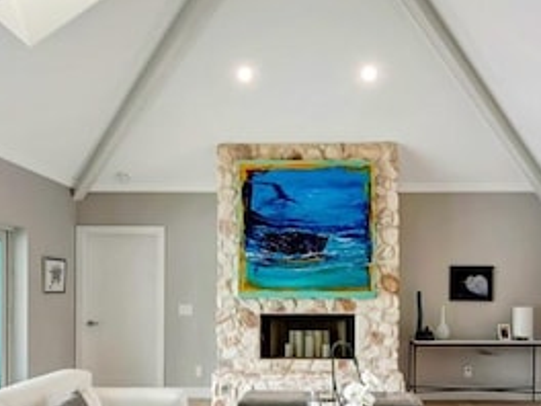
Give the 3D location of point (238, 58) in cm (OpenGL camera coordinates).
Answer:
(-28, 132, -549)

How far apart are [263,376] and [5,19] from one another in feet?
13.6

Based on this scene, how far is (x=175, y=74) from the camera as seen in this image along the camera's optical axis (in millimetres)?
5669

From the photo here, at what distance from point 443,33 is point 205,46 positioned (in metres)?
2.15

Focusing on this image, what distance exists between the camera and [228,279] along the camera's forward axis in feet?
20.6

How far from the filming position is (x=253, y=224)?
6.29 m

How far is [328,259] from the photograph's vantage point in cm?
618

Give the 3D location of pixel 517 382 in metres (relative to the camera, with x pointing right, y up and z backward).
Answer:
(3.00, -2.18, -6.44)

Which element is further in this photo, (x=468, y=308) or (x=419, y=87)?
(x=468, y=308)

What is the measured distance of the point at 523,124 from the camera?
5.79 metres

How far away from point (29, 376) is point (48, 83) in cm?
284

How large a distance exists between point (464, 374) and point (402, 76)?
3574 millimetres

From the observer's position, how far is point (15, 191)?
5.41 meters

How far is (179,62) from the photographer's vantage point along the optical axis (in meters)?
5.54

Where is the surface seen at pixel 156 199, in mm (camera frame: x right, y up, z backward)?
(-1376, 0, -7001)

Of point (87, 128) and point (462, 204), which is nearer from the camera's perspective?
point (87, 128)

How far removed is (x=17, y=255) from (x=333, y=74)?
3.56 metres

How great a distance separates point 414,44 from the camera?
5.29m

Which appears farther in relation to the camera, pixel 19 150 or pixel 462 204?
pixel 462 204

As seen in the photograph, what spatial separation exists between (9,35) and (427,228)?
193 inches

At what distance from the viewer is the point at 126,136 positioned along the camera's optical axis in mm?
6321
